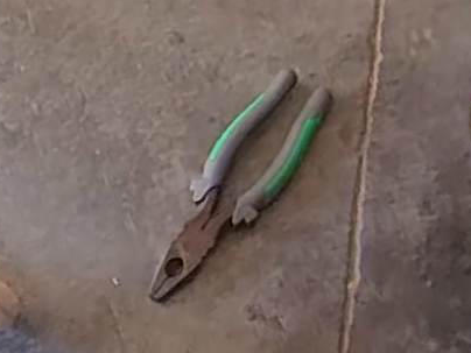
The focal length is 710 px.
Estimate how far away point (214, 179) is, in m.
0.526
